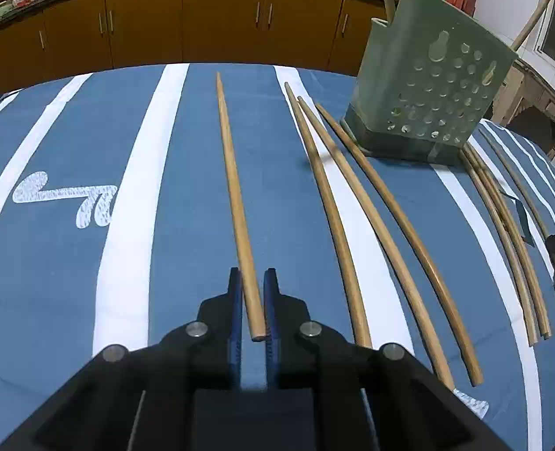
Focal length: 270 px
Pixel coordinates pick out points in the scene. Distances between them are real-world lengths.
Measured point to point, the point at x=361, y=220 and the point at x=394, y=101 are 9.5 cm apart.
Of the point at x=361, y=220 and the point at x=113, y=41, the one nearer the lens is the point at x=361, y=220.
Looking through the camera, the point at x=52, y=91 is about 21.1 cm away.
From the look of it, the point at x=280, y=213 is 15.9 cm from the camera.
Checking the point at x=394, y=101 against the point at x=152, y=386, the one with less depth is the point at x=152, y=386.
